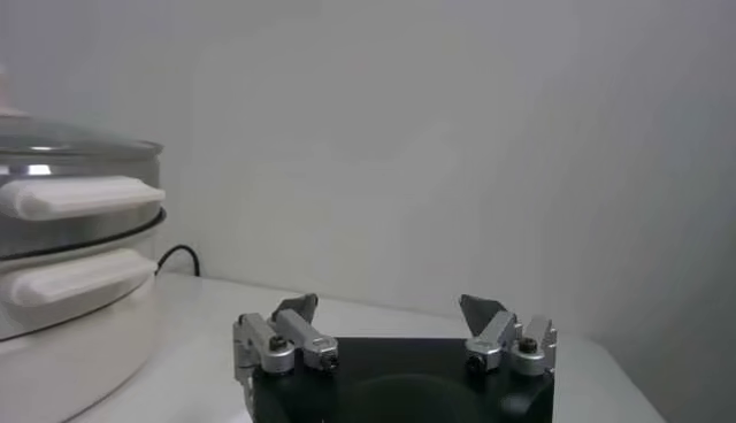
**distance from camera to the spot at (592, 205)? Answer in m. Tell me briefly.**
That's 0.499 m.

**Of the spot at (473, 97) and the spot at (171, 260), which sits deeper in the scene? Tell me briefly.**
I'd go with the spot at (171, 260).

**Is the spot at (420, 301) nearer than 1 m to the camera or not? Yes or no?**
yes

**how far is the spot at (592, 205) from the spot at (235, 48) in real life
Answer in m. Tell me briefly.**
Estimated: 0.549 m.

**Of the spot at (137, 241) and the spot at (653, 266), which has the smaller depth? Tell me briefly.**
The spot at (137, 241) is nearer.

